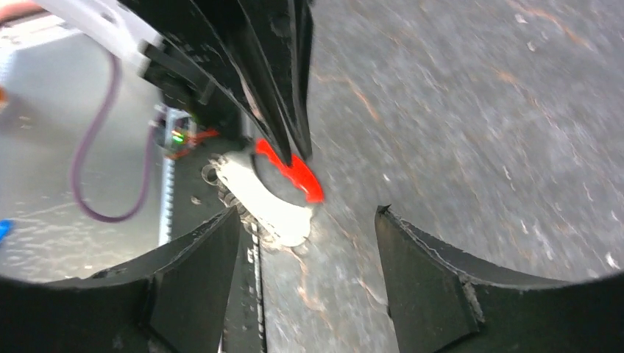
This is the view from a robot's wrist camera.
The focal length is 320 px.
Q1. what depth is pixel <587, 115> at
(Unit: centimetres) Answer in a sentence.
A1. From the viewpoint of this photo, pixel <587, 115> is 35.7 cm away.

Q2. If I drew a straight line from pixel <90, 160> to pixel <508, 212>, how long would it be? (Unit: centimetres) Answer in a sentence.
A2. The Euclidean distance from pixel <90, 160> to pixel <508, 212> measures 55.8 cm.

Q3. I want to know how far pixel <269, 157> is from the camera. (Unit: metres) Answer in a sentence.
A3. Looking through the camera, pixel <269, 157> is about 0.413 m away.

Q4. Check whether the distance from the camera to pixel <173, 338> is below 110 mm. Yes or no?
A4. Yes.

